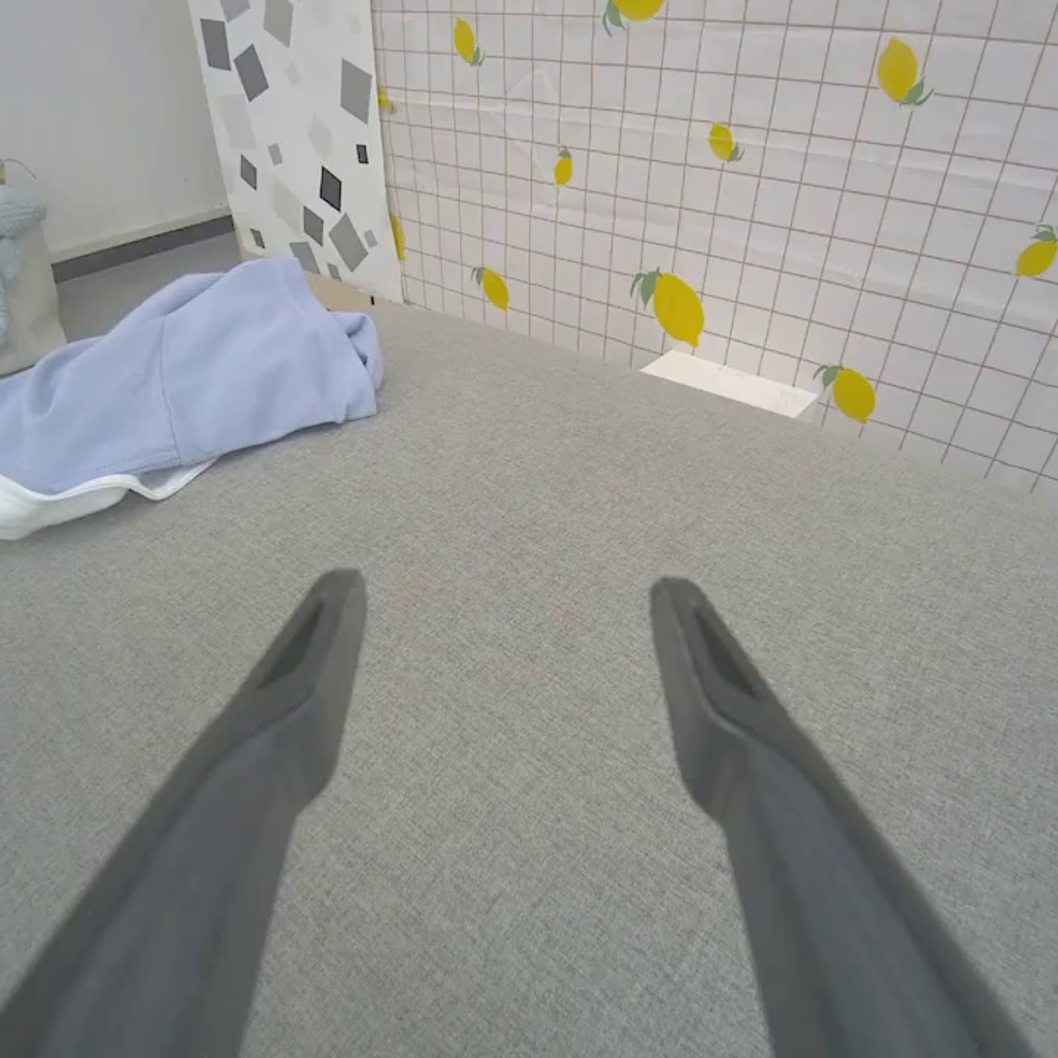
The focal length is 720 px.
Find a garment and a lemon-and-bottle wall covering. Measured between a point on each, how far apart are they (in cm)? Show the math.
Garment: at (229, 365), depth ≈ 42.7 cm
Lemon-and-bottle wall covering: at (1027, 218), depth ≈ 70.1 cm
Offset across the image ≈ 72.1 cm
Depth offset = 70.1 - 42.7 = 27.4 cm
Total distance = sqrt(offset across the image^2 + depth offset^2) = sqrt(72.1^2 + 27.4^2) = 77.1 cm
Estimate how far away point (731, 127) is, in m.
0.840
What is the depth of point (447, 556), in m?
0.343
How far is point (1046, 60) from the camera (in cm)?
63.4
